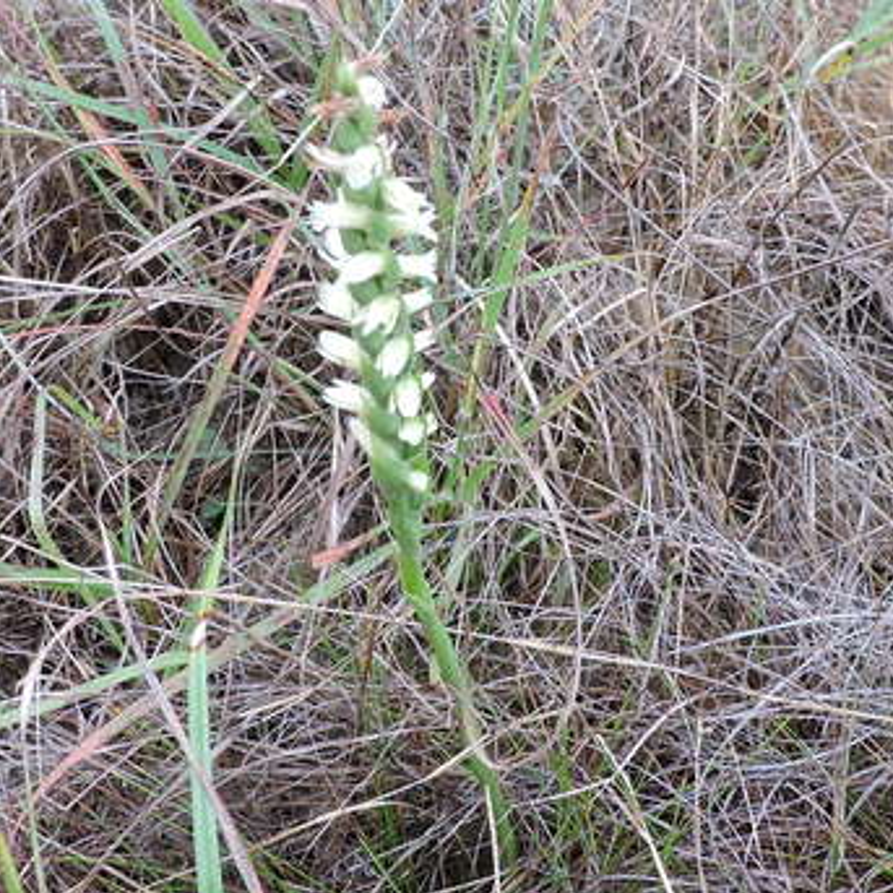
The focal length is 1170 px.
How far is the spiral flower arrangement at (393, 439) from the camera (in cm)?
26.7
